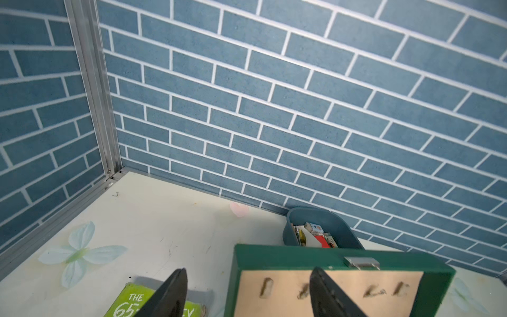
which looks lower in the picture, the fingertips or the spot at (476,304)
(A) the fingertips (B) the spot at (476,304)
B

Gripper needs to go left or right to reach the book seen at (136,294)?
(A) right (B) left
B

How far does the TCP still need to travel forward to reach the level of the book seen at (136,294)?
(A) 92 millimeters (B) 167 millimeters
A

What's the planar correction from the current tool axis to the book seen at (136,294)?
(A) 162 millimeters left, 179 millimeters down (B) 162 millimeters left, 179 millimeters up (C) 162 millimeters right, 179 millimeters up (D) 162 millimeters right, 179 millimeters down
A

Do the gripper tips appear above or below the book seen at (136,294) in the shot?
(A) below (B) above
B

